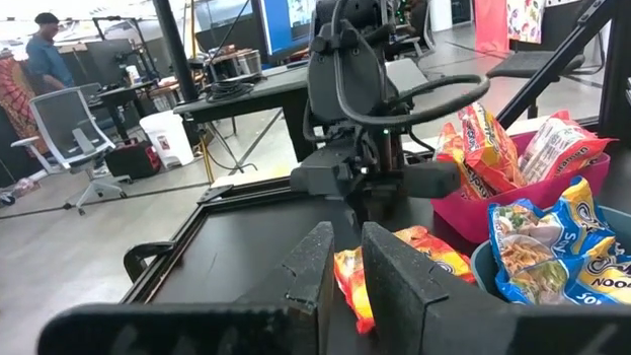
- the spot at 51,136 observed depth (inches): 122.4
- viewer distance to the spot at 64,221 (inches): 125.8
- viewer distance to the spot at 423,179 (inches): 11.5
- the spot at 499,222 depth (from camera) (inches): 10.4
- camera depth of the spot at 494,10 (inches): 175.6
